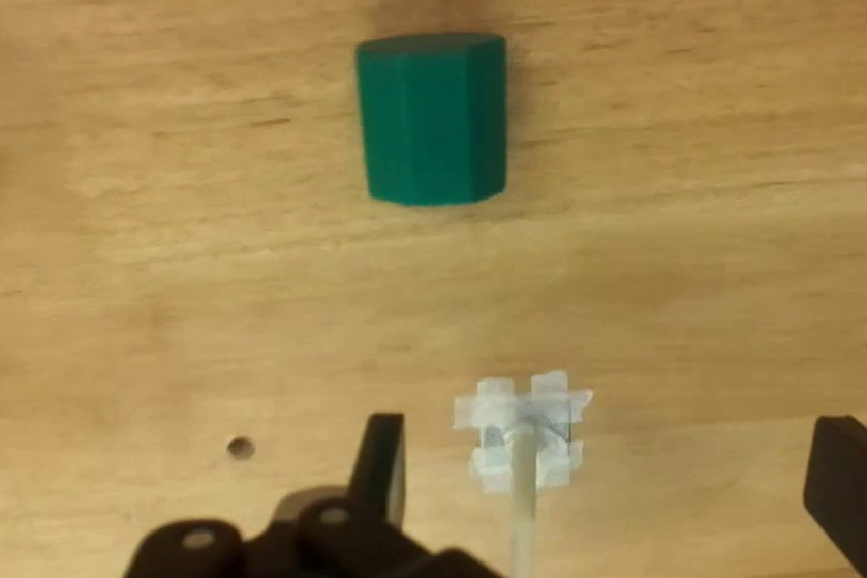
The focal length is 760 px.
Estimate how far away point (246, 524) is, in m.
0.28
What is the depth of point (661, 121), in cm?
22.5
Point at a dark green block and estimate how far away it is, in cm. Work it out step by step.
Position in the image: (431, 73)
Edge pixels: (362, 119), (505, 119)
Size in pixels = 505 - 362 = 143 px
Actual size ~ 3.6 cm
Distance from the camera = focal length * actual size / size in pixels = 760 * 3.6 / 143 = 19.1 cm
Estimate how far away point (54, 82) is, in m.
0.21
